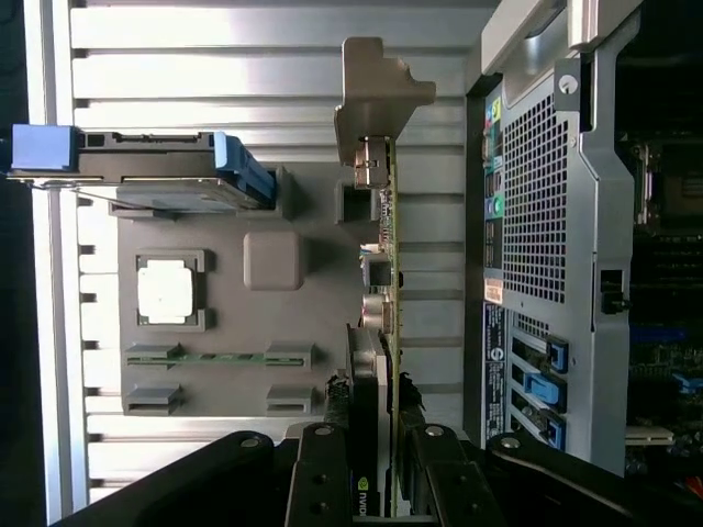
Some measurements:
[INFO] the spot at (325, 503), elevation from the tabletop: 27 centimetres
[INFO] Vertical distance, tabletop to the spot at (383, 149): 21 centimetres
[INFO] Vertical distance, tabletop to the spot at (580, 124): 14 centimetres
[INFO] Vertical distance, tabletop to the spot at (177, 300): 2 centimetres
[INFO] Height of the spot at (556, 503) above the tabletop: 26 centimetres
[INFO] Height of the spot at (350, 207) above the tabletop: 2 centimetres
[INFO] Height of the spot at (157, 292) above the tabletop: 2 centimetres
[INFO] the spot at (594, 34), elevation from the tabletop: 15 centimetres
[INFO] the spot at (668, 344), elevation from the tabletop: 0 centimetres
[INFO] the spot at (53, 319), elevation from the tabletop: 0 centimetres
